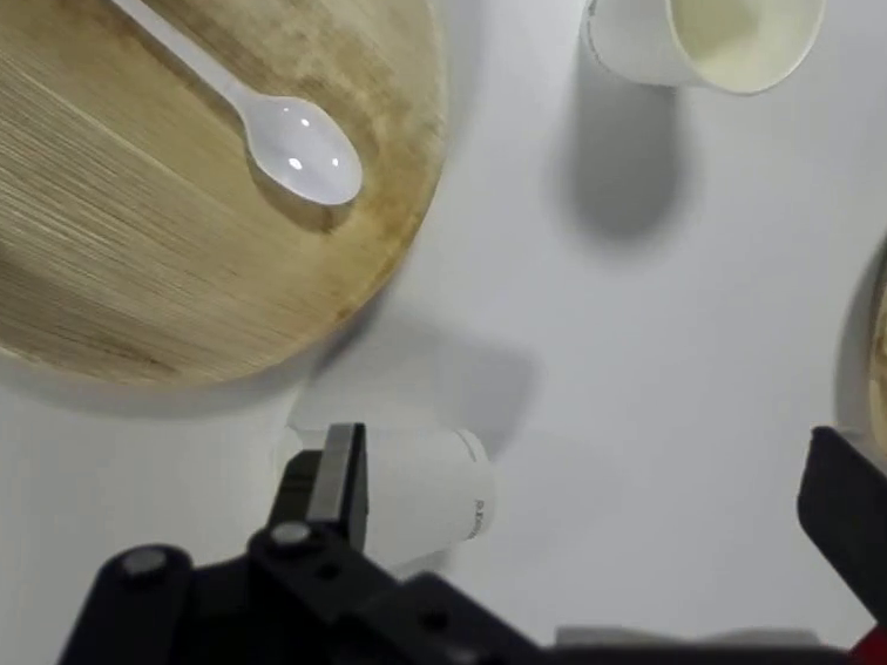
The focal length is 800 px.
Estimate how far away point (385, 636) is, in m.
0.087
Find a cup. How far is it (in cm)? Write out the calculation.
Location: (708, 7)
Edge pixels: (586, 14), (824, 14)
Size in the image = 824 - 586 = 238 px
Physical size ~ 10.3 cm
Distance = focal length * physical size / size in the image = 800 * 10.3 / 238 = 34.6 cm
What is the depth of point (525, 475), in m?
0.442
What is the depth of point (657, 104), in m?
0.416
